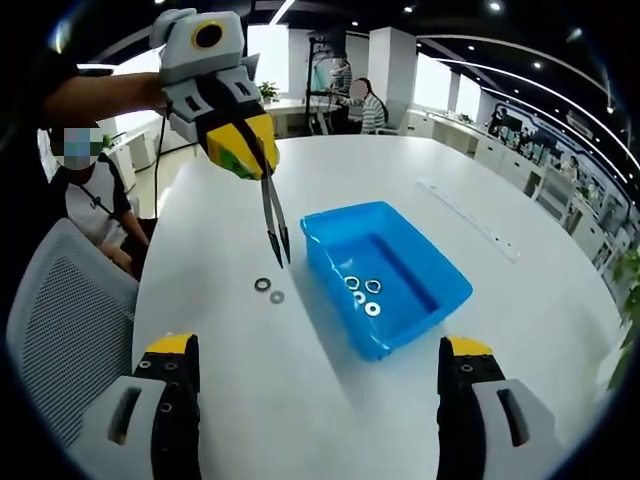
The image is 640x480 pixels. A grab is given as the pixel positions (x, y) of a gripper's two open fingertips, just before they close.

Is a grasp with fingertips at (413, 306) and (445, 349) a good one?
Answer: Yes

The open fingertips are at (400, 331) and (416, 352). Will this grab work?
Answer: Yes

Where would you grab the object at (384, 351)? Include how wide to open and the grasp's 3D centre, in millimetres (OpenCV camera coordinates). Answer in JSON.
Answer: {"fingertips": [[308, 289], [346, 273]], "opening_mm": 44, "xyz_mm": [7, 36, 207]}

